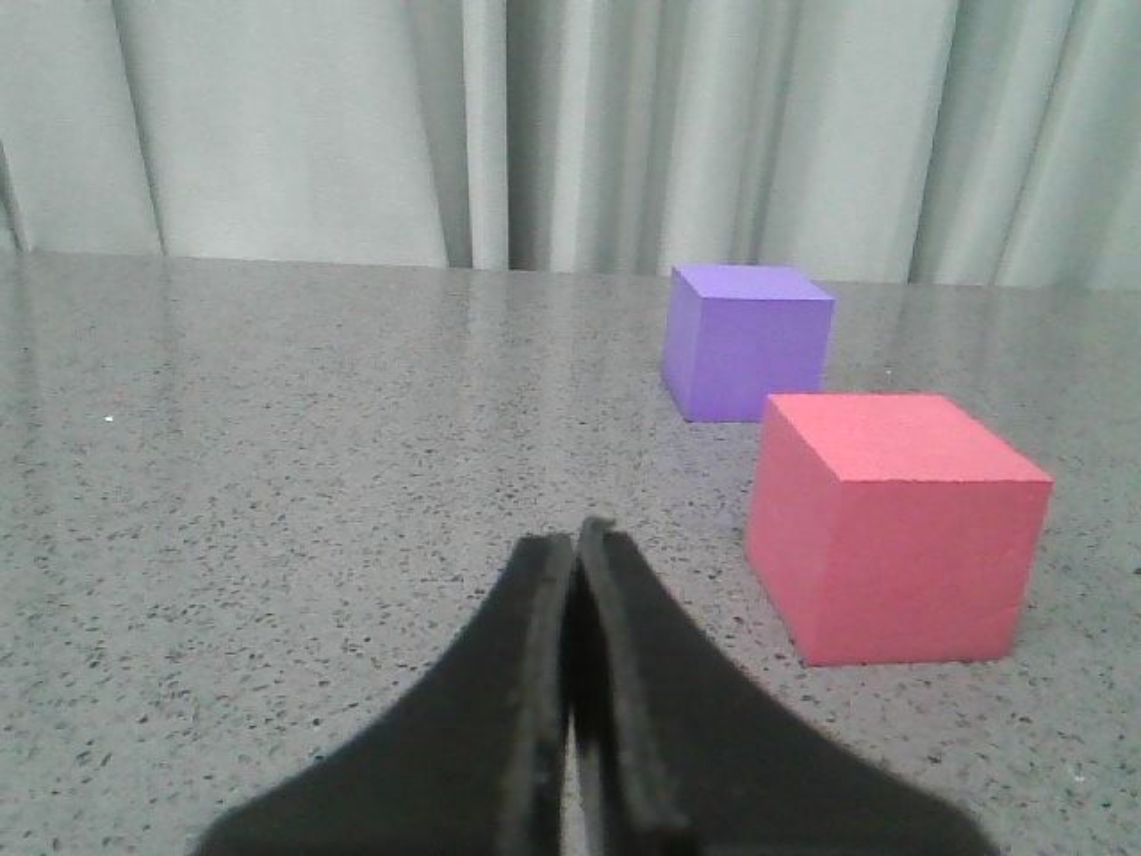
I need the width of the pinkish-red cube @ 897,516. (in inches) Around 3.4 inches
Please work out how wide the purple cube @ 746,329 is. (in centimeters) Around 8.1 centimeters
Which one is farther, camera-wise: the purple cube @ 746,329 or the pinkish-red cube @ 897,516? The purple cube
